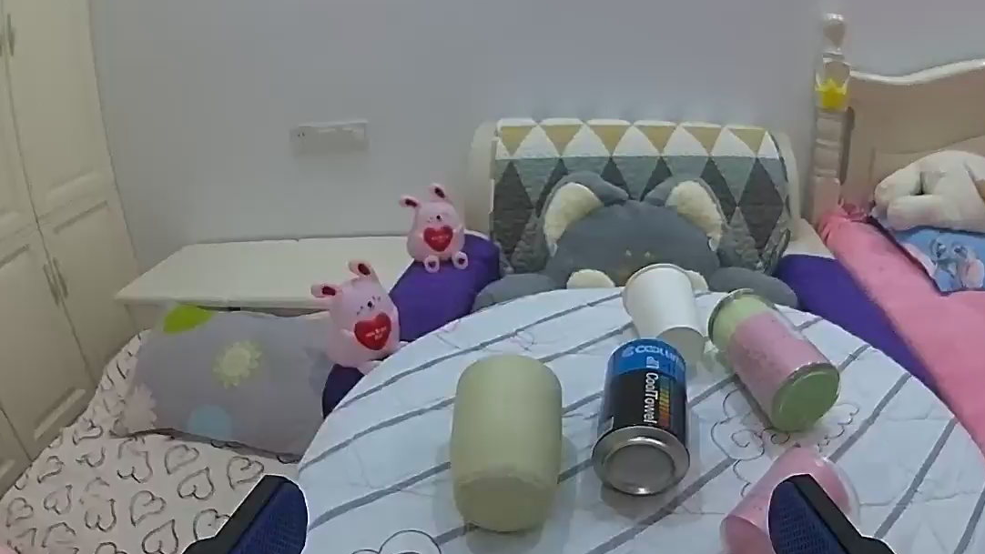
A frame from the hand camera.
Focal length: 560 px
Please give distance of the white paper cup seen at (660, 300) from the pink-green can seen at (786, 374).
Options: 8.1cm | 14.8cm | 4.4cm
14.8cm
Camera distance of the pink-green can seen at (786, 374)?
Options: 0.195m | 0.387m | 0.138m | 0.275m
0.387m
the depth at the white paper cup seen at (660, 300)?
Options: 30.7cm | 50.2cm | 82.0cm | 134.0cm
50.2cm
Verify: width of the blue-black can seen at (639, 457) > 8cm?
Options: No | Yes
No
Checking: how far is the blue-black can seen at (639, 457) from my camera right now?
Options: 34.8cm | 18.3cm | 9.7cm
34.8cm
